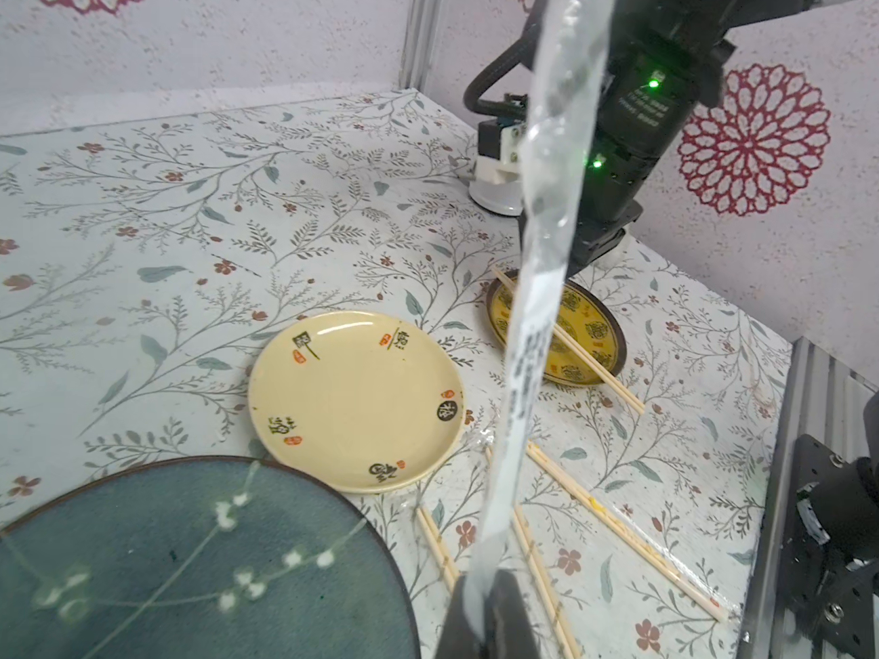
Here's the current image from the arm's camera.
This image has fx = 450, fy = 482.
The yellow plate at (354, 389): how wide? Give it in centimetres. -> around 14.5 cm
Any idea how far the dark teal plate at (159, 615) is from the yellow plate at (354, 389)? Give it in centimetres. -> around 16.0 cm
